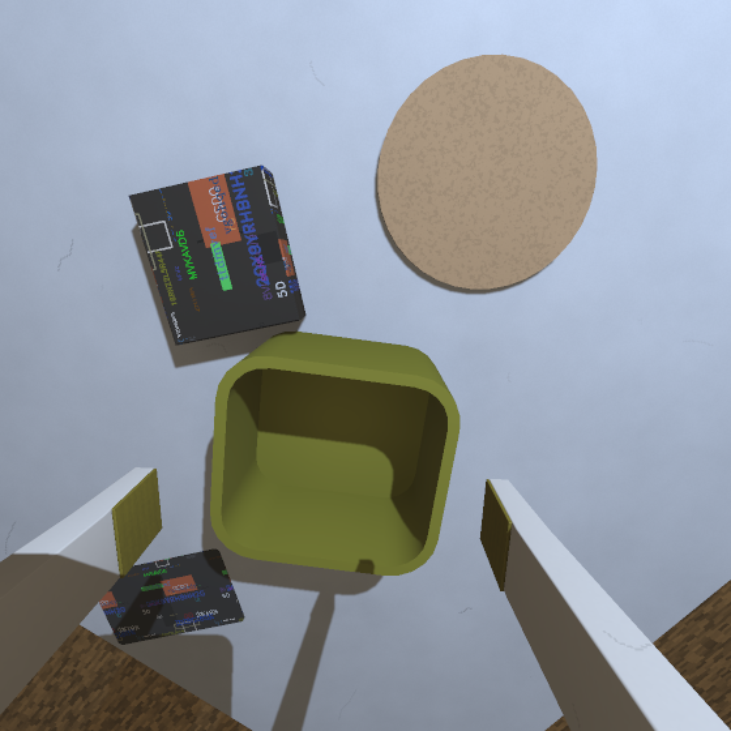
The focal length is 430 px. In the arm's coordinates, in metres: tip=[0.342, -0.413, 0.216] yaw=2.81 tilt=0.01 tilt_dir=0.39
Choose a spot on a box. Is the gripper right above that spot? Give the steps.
Box: at (219, 255)
Where the gripper would land: (351, 365)
Gap right in the image: about -0.060 m
Gap up in the image: about 0.054 m
Image right, in the arm's axes = (cos(yaw), sin(yaw)) = (cos(2.81), sin(2.81)) = (-0.946, 0.326)
Image up, in the arm's axes = (-sin(yaw), cos(yaw)) = (-0.326, -0.946)
Move = gap right * image right + gap up * image up = -0.060 * (-0.946, 0.326) + 0.054 * (-0.326, -0.946) = (0.039, -0.071) m
New position = tip + move = (0.342, -0.413) + (0.039, -0.071) = (0.381, -0.484) m
Length of the move = sqrt(0.039^2 + (-0.071)^2) = 0.081 m
Lined up (within 0.02 m)? 0.081 >= 0.02, so no
